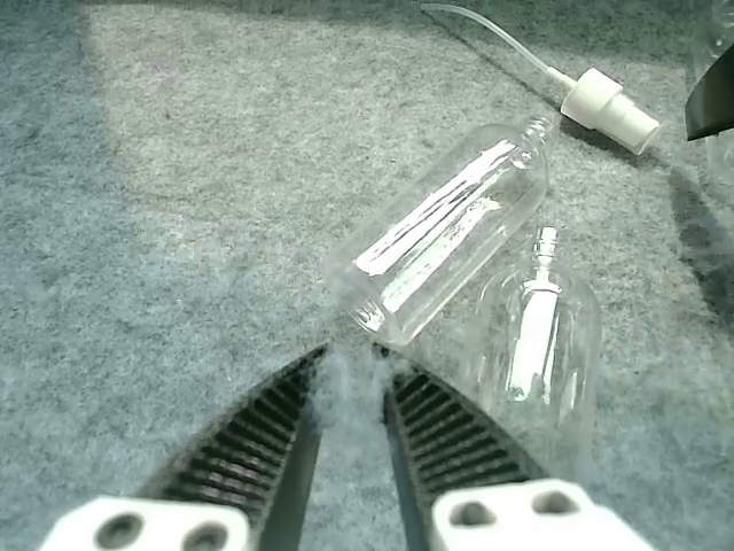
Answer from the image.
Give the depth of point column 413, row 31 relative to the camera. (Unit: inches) 11.2 in
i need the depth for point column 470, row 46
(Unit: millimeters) 278 mm
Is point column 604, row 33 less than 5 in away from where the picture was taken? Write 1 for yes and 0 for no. 0
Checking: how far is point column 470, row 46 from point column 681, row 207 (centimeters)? 13.4 cm
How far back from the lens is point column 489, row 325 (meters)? 0.199 m
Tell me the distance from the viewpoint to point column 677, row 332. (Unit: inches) 7.7 in
